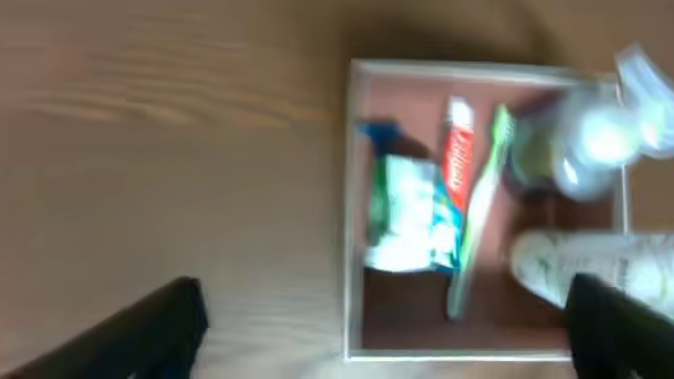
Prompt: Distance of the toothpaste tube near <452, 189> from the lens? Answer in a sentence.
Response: From the lens, the toothpaste tube near <452, 189> is about 0.349 metres away.

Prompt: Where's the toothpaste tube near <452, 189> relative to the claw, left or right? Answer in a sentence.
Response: The toothpaste tube near <452, 189> is positioned to the gripper's right.

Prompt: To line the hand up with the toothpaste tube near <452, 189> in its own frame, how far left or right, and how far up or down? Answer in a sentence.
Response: In the gripper frame, pointing the fingers straight at the toothpaste tube near <452, 189> calls for a shift of 0.066 metres right and 0.111 metres down.

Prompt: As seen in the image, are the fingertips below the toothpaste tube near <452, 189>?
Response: Yes.

